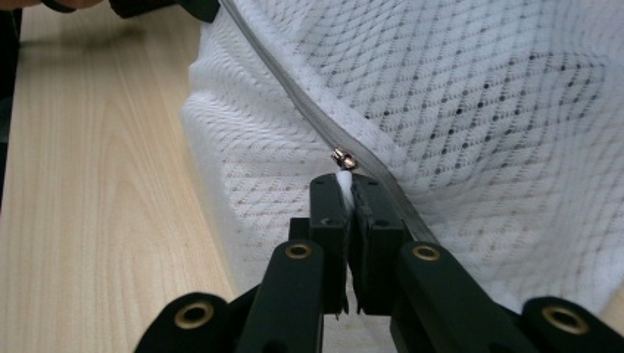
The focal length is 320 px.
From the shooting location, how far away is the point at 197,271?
153 millimetres

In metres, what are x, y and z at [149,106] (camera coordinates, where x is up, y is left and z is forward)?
(0.050, 0.116, 0.228)

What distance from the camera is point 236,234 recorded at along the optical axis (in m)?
0.14

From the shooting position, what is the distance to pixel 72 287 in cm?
15.4

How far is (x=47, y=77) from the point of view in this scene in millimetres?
264

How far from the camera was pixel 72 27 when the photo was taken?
0.31 m

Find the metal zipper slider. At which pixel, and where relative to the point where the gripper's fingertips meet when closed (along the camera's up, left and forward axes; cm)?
(343, 159), offset (1.3, -0.2, 0.1)

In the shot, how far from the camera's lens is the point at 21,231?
177 millimetres

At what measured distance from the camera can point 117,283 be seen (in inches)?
6.04

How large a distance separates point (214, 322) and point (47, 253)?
0.548 feet

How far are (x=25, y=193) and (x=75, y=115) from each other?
0.07 meters

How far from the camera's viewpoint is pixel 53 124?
0.750 ft

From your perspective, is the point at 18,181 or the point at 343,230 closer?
the point at 343,230

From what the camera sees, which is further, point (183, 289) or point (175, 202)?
point (175, 202)

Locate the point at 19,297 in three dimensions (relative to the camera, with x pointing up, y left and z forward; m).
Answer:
(-0.059, 0.141, 0.154)

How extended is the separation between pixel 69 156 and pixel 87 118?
0.04m

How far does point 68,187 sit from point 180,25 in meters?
0.18
